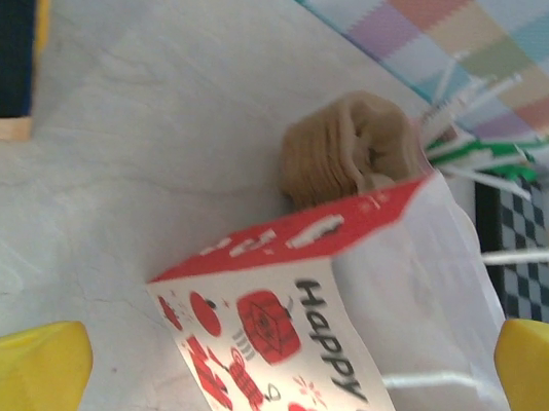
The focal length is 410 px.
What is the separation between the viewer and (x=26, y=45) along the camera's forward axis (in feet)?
1.092

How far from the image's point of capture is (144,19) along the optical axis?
44.8 centimetres

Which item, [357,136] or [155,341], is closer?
[155,341]

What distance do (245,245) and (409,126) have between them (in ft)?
0.782

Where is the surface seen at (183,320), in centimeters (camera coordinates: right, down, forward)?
(-7.7, 9.8, 35.1)

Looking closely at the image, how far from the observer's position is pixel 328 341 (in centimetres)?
19.9

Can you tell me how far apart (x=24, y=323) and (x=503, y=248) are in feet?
2.306

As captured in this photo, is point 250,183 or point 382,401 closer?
point 382,401

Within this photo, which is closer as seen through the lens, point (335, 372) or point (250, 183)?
point (335, 372)

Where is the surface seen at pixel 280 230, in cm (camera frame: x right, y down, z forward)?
(0.5, 1.9, 31.5)

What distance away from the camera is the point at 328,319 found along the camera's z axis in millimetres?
193

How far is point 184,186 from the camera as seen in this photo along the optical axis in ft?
1.429

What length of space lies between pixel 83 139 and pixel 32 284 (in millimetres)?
138

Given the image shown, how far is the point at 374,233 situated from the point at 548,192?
909 millimetres

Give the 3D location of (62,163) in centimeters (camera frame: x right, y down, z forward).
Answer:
(-19.4, -3.8, 37.4)

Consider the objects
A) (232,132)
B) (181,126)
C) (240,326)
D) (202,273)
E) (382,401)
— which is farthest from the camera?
(232,132)

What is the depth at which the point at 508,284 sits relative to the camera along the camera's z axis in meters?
0.677

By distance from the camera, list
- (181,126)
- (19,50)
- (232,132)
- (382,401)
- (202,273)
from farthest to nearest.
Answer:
(232,132)
(181,126)
(19,50)
(202,273)
(382,401)

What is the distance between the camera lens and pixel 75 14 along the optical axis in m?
0.407

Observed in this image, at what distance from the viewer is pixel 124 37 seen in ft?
1.415

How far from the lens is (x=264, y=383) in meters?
0.274

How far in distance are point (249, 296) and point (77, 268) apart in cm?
20.0

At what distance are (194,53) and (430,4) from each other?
1.178 ft
